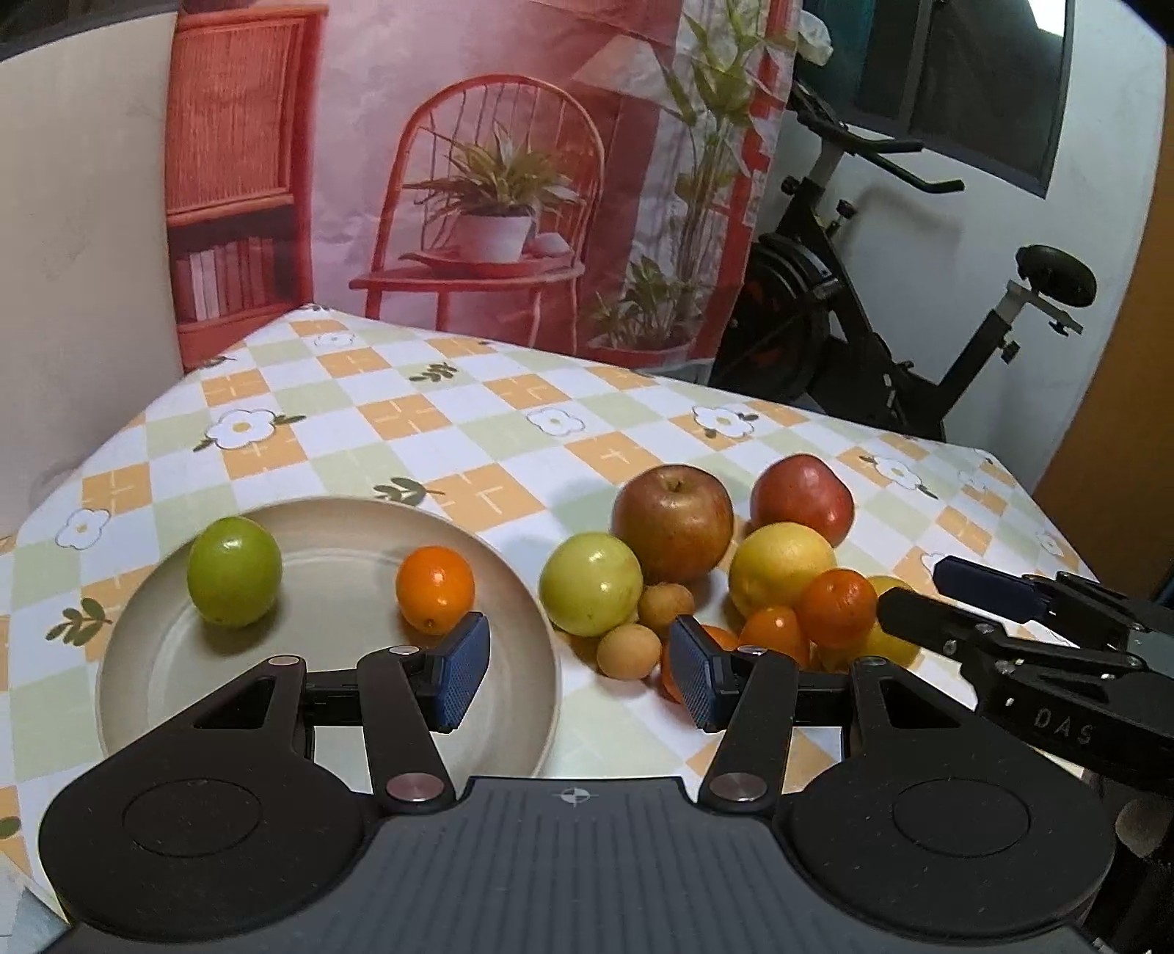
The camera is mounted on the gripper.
Query: What's the distance to the yellow-green apple located at (591,584) from the camera position, in cm? Round it. Say it as you would aloud.
Result: Twenty-four centimetres
Query: Along the viewing direction, how far away is the beige plate, in cm? Round it. Say it as you would aloud.
Result: Eighteen centimetres
Query: Range to the lemon, in cm? Round it. Say it as you would aloud.
Result: Twenty-five centimetres
Query: Given the brown-red apple located at (673,512) and the green fruit, return the one farther from the camera.
Result: The brown-red apple
Query: What's the z-distance of the red apple located at (802,500) from the camera, in cm? Round it. Say it as you would aloud.
Result: Thirty centimetres
